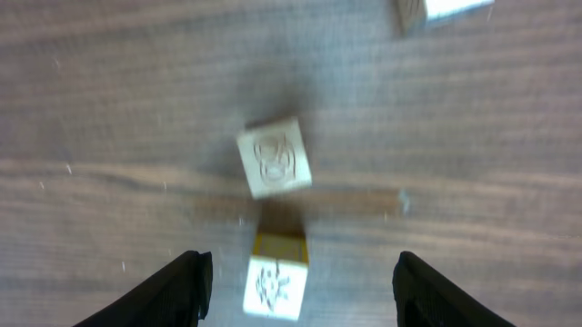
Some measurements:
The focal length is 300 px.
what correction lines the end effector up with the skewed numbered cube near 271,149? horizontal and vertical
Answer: Left: 0.8 centimetres and up: 2.0 centimetres
